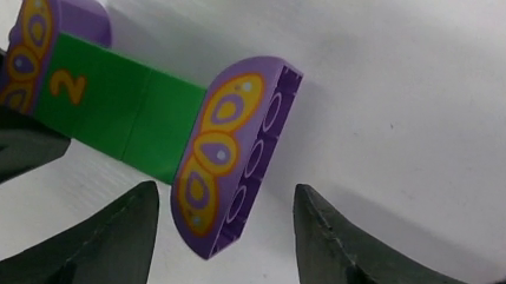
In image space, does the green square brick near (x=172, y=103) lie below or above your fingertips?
above
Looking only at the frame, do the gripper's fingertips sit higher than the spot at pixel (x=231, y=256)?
yes
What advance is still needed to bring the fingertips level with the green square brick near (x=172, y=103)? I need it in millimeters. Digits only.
16
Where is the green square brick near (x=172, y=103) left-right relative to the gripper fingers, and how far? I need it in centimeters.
left by 1.5
